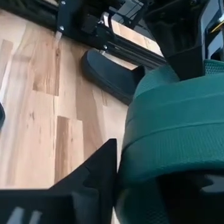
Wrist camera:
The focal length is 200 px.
How far is the strap seen at (215, 125) displaced sideways from the gripper fingers (cm)?
2.6 cm right.
Give the vertical distance between the gripper's pointing direction and the strap seen at (215, 125) in the hand-mounted camera view. Measure in cm.
2.4 cm up.
